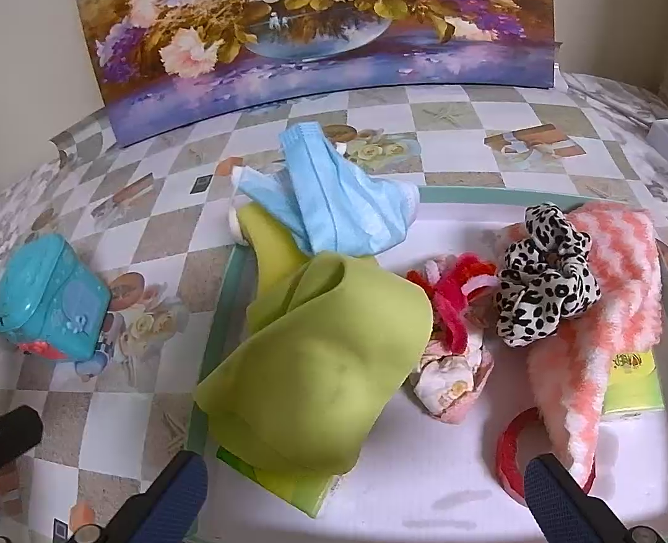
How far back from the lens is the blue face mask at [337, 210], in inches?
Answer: About 6.8 inches from the camera.
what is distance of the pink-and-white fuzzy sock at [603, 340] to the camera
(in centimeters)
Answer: Close to 13.2 centimeters.
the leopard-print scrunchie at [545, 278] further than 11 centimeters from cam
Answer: yes
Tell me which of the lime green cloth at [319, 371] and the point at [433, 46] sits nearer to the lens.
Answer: The nearer one is the lime green cloth at [319, 371].
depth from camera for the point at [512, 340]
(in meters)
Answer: I'd estimate 0.154 meters.
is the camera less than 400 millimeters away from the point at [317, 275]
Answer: yes
